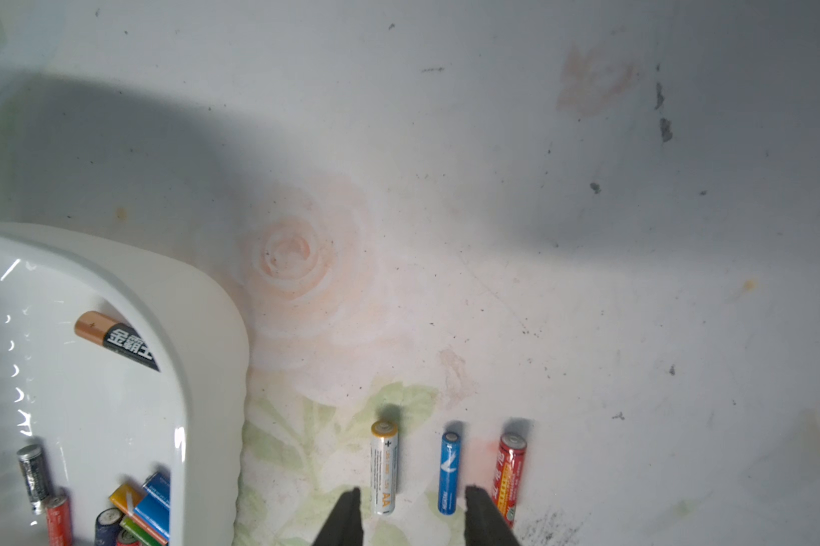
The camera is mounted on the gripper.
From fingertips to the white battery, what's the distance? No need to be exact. 9 centimetres.
